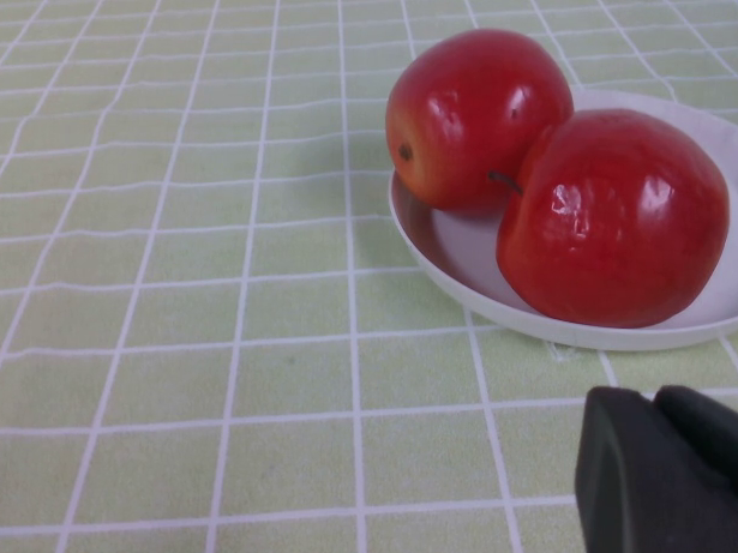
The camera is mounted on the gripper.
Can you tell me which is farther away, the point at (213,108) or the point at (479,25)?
the point at (479,25)
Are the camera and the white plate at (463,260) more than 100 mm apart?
yes
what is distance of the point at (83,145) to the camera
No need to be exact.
about 424 mm
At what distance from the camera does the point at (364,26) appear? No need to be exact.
about 528 mm
